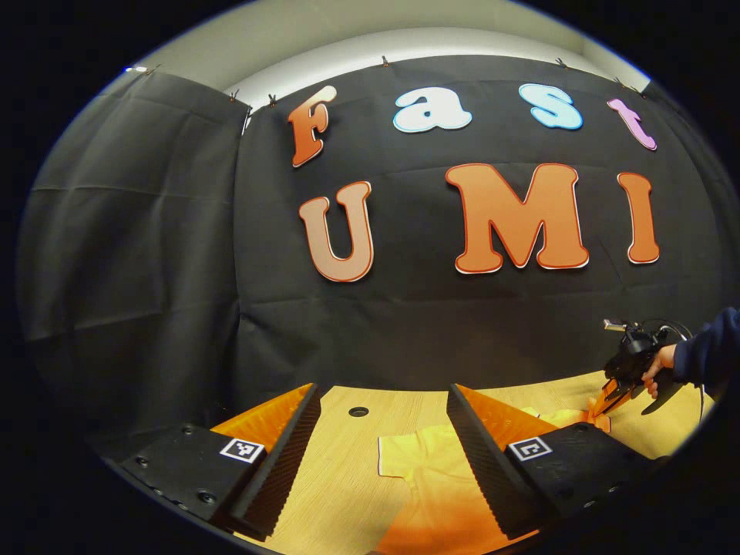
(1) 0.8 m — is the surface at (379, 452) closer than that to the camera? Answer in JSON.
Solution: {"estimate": true}
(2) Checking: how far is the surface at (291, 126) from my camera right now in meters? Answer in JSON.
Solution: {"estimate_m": 0.913}
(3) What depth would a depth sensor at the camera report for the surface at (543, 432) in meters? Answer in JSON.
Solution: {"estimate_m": 0.067}
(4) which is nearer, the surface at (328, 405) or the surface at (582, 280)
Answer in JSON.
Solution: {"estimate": "surface at (582, 280)"}
